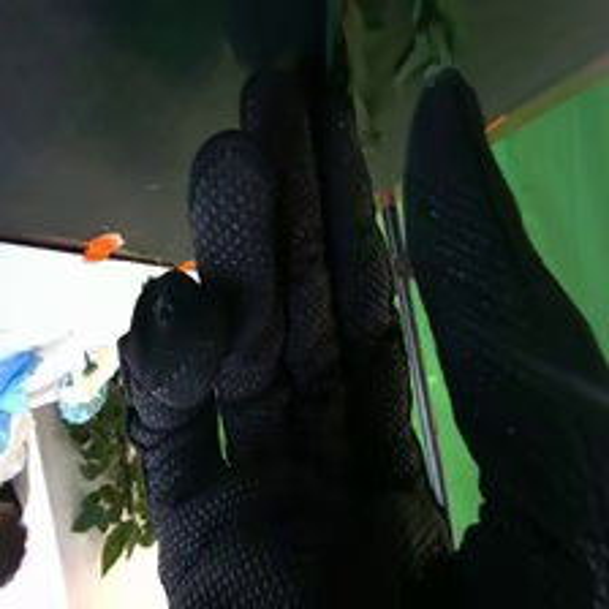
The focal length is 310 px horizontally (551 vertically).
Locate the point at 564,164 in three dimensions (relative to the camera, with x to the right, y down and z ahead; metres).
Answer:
(0.928, -0.281, 1.100)

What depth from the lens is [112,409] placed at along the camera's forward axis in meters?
2.82

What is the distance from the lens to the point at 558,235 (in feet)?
3.73

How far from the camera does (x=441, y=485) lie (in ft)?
1.50

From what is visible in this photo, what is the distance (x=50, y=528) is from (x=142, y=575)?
2.732 ft

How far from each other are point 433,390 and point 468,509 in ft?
0.96

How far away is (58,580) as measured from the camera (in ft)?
7.89

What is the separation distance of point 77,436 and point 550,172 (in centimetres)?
344.9

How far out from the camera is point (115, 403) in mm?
2843

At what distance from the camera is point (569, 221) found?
3.667 feet

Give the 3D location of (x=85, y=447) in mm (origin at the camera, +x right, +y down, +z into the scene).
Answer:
(-1974, 726, 2710)

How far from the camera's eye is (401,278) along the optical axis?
46.3 centimetres

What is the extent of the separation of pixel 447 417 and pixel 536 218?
0.54 m

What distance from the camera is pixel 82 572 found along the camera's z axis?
8.340 feet

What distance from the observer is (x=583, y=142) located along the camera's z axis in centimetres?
107.4

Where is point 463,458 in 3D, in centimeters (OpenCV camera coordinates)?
(61.6, 34.6, 120.5)
